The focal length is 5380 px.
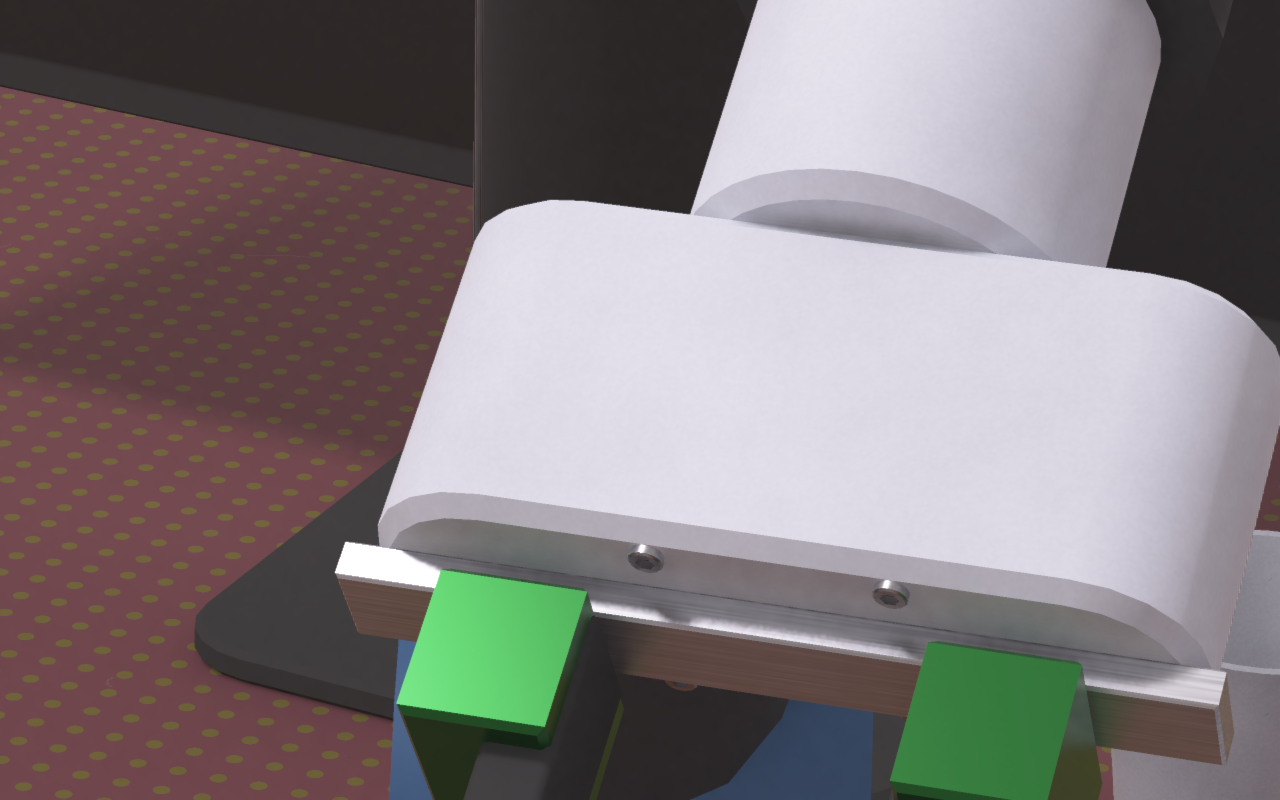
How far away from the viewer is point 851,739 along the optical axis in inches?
46.74

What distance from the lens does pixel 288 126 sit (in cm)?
152.9

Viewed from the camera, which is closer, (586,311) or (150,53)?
(586,311)

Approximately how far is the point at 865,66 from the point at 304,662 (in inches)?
30.37

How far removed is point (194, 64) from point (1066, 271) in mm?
828

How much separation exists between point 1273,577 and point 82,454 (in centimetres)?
42.4

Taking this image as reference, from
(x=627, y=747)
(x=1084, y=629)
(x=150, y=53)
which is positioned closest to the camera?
(x=1084, y=629)

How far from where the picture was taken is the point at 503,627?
719 mm

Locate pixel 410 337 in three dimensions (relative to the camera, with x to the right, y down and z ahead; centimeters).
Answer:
(-7.4, -2.0, 173.0)

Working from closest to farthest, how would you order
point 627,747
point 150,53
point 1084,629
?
point 1084,629
point 627,747
point 150,53

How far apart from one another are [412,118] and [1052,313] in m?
0.793

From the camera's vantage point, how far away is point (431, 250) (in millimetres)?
1796

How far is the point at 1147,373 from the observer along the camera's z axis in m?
0.720

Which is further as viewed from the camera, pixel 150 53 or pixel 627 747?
pixel 150 53

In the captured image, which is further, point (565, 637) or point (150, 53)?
point (150, 53)

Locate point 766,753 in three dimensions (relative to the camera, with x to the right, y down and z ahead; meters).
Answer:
(0.028, 0.078, 1.186)

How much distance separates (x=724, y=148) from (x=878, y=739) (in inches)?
28.57

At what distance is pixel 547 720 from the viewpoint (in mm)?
711

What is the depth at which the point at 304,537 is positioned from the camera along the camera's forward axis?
1570 millimetres

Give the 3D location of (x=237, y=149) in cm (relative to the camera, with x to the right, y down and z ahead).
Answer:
(-14.0, -8.7, 187.3)

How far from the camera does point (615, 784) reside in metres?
1.178

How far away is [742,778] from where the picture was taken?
1185 millimetres

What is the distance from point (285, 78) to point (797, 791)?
0.405 metres
